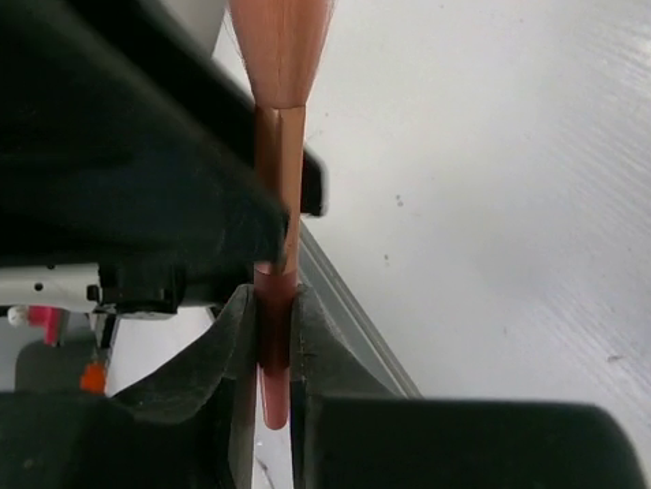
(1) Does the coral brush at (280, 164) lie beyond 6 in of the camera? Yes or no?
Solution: No.
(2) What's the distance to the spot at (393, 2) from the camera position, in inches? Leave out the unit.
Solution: 14.8
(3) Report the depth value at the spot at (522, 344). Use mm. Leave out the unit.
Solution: 287
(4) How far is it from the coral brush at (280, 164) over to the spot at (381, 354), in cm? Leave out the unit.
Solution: 28.4
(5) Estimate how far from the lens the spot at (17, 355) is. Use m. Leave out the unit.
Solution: 1.485
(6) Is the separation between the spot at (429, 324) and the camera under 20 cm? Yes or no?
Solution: No.
